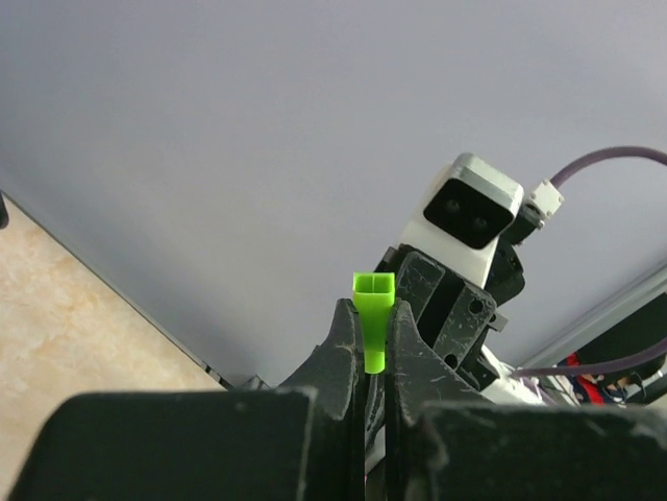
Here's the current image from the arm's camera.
Could you estimate how far point (397, 269) is from the camera?
Approx. 9.6 inches
Can you tell how far point (465, 184) is from the camera?
Approx. 8.9 inches
Let me know the depth of point (294, 269).
Approx. 29.3 inches
How far apart are point (465, 184) and point (119, 228) in real space, point to point?
Approx. 25.0 inches
